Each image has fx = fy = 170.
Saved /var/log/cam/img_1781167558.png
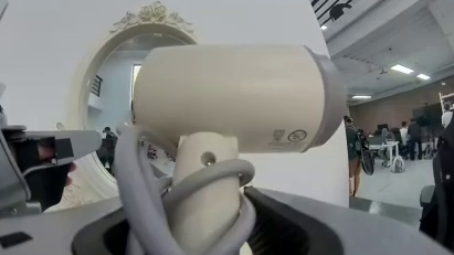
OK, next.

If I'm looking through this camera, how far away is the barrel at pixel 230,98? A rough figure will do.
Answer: 0.09 m
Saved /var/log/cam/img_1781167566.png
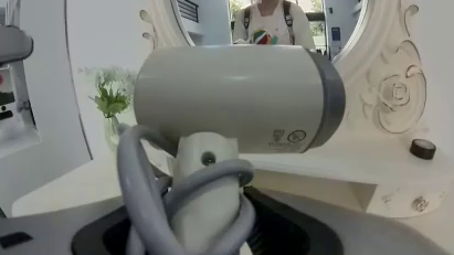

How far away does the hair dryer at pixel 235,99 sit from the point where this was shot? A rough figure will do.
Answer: 0.09 m
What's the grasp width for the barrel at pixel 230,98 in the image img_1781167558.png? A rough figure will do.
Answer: 0.07 m
